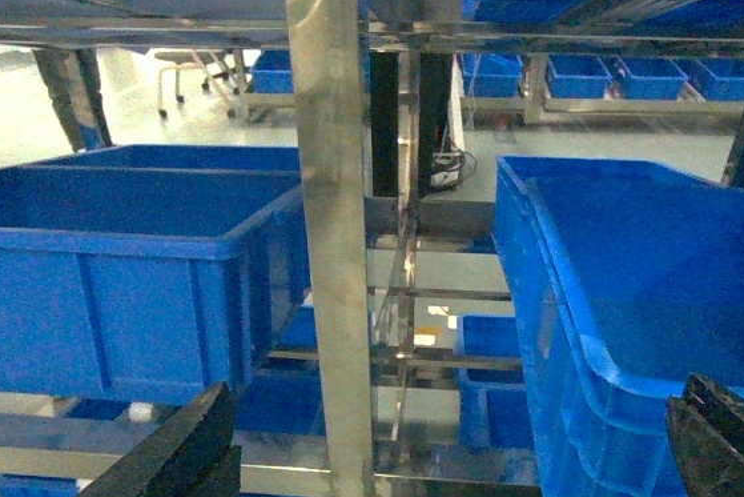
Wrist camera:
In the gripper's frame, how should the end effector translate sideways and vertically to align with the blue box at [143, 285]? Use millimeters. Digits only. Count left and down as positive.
[+240, +184]
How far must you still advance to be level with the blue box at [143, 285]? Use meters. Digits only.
0.322
